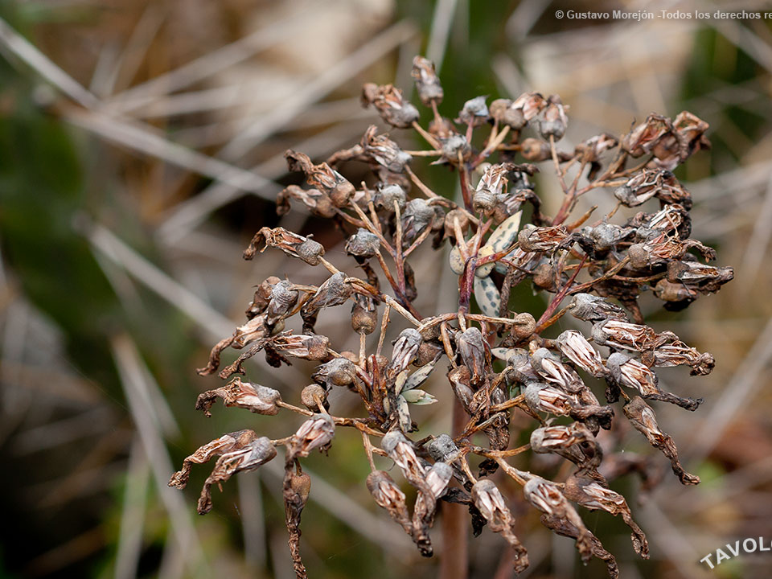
From the image, the width of the brown seed capsule near (x=498, y=519) is estimated at 5 mm.
In real life, the brown seed capsule near (x=498, y=519) is about 20 mm long.
